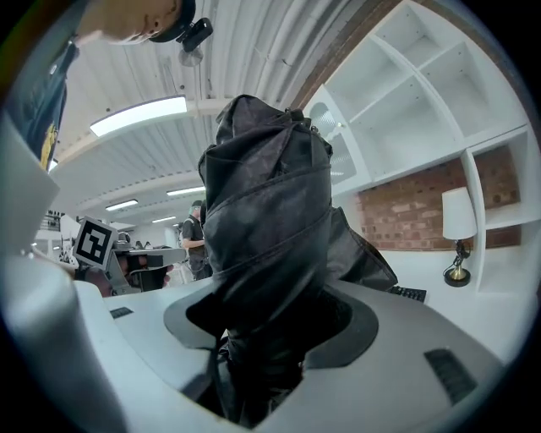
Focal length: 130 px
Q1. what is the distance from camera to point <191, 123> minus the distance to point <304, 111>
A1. 0.78 metres.

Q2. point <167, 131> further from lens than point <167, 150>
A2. No.

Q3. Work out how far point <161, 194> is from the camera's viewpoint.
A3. 3.48 metres.

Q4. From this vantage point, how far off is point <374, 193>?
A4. 0.73 metres.

